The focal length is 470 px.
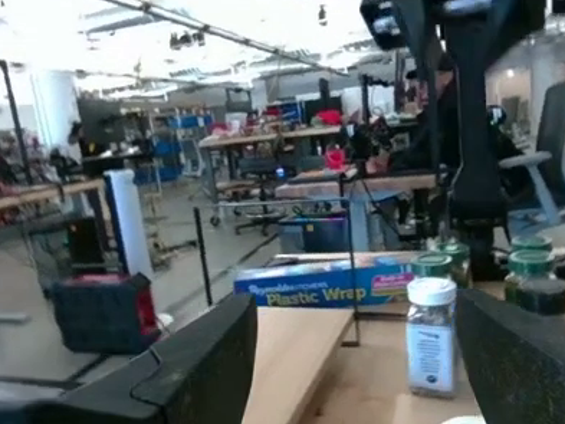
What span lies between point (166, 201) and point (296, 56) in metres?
2.004

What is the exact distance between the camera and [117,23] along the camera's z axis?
4.785 meters

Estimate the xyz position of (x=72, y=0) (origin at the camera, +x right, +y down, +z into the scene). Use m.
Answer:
(-1.985, -2.008, 4.626)

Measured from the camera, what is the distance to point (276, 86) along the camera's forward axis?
489.8 cm

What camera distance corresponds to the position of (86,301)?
8.035ft

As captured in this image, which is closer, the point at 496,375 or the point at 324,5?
the point at 496,375

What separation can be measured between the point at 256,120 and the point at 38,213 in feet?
7.220

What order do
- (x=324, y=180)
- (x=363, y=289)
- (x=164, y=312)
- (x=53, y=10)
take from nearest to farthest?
1. (x=363, y=289)
2. (x=324, y=180)
3. (x=164, y=312)
4. (x=53, y=10)

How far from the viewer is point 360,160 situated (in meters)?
2.446

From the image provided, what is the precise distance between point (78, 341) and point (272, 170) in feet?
8.014

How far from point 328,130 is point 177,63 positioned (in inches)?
75.63

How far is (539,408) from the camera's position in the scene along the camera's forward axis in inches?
2.79

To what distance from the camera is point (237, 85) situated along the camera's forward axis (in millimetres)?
4929

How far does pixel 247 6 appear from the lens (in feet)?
15.526

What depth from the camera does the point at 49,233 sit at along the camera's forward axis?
11.485ft

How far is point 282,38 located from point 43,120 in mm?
2446

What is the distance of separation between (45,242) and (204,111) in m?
2.095

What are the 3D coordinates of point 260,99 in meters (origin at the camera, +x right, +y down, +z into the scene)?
(-0.215, -1.166, 4.931)

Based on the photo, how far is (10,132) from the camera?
4474 mm

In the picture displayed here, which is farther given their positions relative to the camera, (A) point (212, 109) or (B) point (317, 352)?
(A) point (212, 109)

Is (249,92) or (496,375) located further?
(249,92)

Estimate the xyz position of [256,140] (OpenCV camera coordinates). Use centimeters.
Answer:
(-23.0, -66.3, 437.0)

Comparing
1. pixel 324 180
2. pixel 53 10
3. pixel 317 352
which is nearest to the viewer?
pixel 317 352
